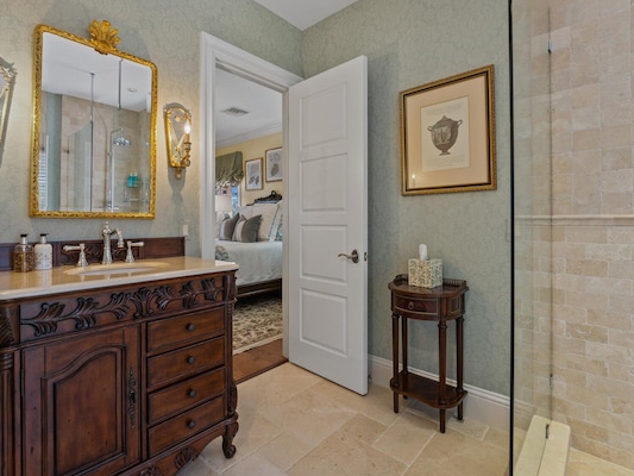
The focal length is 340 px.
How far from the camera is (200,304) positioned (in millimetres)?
1611

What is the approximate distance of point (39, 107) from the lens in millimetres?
1596

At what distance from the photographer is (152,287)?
4.68ft

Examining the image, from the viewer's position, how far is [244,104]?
4.81 metres

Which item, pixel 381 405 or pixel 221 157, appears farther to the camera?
pixel 221 157

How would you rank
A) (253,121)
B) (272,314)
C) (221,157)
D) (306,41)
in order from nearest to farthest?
1. (306,41)
2. (272,314)
3. (253,121)
4. (221,157)

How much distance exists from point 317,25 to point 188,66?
1.31m

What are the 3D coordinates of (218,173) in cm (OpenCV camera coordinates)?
(-212, -139, 706)

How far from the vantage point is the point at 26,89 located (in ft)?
5.11

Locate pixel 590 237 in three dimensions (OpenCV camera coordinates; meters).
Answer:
(1.43, -0.01, 1.85)

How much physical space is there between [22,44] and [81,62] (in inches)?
9.8

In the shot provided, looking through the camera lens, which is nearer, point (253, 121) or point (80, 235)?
point (80, 235)

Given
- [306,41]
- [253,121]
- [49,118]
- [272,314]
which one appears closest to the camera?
[49,118]

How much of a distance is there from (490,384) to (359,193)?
144 centimetres

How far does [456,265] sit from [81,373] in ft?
6.80

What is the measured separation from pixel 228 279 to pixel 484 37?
206 cm

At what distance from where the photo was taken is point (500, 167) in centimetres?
203

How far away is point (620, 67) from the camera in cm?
175

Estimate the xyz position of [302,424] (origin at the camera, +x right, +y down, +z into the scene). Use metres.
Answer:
(-0.09, 1.12, 2.06)

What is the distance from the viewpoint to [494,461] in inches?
70.8

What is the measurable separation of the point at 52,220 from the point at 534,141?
7.76 feet

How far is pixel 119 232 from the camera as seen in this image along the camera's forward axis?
6.00 feet

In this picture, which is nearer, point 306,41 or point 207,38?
point 207,38
